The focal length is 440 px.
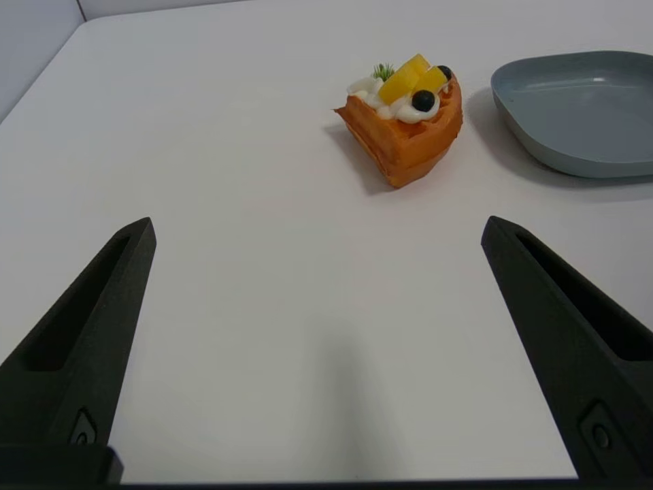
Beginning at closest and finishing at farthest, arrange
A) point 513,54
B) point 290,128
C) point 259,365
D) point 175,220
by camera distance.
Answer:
1. point 259,365
2. point 175,220
3. point 290,128
4. point 513,54

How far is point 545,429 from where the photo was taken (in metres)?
0.175

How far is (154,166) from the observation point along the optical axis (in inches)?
12.33

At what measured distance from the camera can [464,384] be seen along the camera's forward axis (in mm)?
189

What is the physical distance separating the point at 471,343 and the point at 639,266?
0.332ft

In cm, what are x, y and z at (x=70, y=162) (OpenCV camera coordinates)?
(-19.8, -6.4, 32.3)

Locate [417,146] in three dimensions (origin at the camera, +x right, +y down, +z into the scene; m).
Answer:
(0.053, -0.058, 0.264)

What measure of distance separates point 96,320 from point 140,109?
13.70 inches

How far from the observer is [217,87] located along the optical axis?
39.7cm

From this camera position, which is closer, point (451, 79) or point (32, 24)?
point (451, 79)

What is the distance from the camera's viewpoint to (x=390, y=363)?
197 mm

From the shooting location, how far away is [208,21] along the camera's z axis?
52.1 centimetres

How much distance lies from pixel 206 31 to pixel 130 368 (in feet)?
1.408

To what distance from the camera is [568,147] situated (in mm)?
298

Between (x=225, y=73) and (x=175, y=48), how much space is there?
10.1cm

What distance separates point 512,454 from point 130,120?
0.359 metres

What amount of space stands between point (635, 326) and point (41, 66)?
553mm

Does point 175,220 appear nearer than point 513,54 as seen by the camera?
Yes

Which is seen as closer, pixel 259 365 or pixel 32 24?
pixel 259 365

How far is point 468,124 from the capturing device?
330mm

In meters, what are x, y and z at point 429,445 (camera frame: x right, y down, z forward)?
(0.039, 0.077, 0.171)

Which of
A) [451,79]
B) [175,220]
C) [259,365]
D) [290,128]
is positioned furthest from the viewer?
[290,128]

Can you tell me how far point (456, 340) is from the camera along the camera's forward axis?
204 mm
